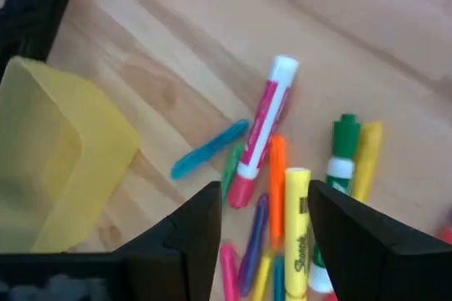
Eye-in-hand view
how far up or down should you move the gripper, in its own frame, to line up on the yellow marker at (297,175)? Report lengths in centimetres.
3.1 centimetres down
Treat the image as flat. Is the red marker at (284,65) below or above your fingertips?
Above
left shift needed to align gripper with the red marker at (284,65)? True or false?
False
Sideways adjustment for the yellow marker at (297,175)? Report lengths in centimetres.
2.7 centimetres right
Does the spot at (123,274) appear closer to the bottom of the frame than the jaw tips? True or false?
True
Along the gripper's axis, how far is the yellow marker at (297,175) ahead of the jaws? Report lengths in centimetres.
8.1 centimetres
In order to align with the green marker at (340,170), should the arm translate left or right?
Right
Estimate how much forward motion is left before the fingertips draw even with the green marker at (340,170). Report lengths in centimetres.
7.0 centimetres
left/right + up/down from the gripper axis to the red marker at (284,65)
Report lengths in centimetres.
1.7 centimetres right; 4.3 centimetres up
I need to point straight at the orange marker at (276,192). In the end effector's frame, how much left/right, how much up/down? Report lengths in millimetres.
14 millimetres right; 49 millimetres down
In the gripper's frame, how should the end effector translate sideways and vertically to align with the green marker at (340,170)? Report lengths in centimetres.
5.3 centimetres right; 2.2 centimetres down
